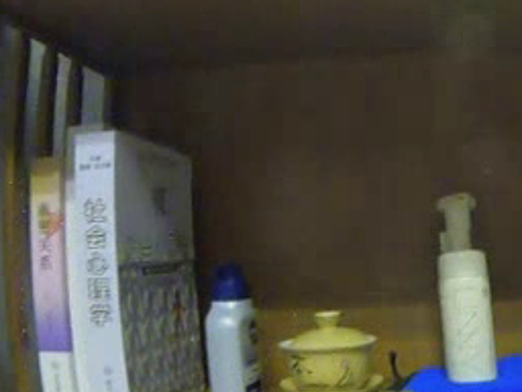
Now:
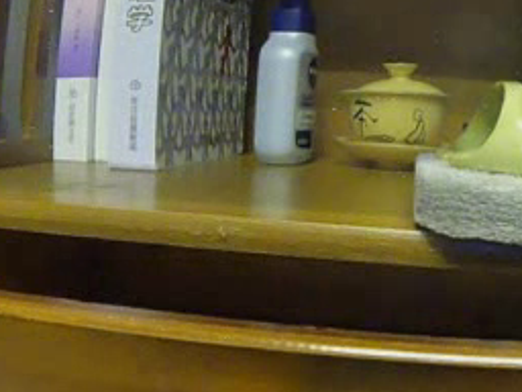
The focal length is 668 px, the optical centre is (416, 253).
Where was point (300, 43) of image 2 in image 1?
[239, 311]
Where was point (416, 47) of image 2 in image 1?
[345, 279]
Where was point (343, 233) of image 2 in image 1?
out of view
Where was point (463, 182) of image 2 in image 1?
out of view
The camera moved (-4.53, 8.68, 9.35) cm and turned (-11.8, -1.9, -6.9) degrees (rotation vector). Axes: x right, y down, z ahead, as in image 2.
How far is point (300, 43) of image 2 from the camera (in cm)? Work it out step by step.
Match in image 1: (239, 311)
Lens distortion: too large to triangulate
Depth by eye ≈ 42.0 cm
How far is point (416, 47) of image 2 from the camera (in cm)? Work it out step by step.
Match in image 1: (345, 279)
Lens distortion: too large to triangulate
Depth by eye ≈ 53.9 cm
